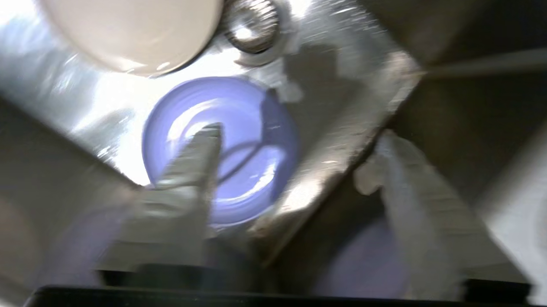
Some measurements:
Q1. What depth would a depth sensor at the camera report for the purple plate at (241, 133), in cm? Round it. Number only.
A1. 37

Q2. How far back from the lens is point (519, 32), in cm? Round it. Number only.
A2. 25

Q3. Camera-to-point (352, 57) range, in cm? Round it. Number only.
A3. 39

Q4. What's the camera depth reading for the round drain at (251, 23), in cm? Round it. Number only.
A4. 37

